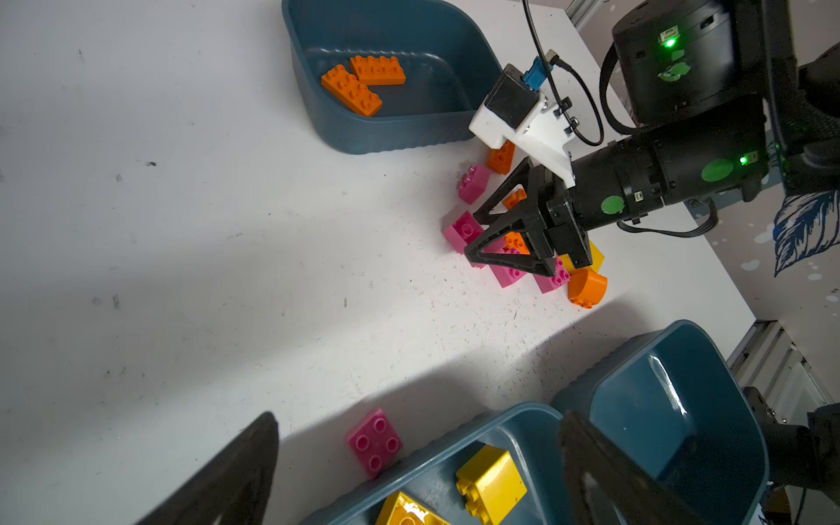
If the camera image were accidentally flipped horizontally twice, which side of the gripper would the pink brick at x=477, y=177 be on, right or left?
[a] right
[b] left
a
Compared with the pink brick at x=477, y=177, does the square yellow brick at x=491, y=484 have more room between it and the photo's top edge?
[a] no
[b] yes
b
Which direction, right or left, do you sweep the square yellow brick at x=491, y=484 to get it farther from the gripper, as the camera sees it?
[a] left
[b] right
b
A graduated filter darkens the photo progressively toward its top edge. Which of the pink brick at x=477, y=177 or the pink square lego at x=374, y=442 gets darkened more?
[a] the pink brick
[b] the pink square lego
a
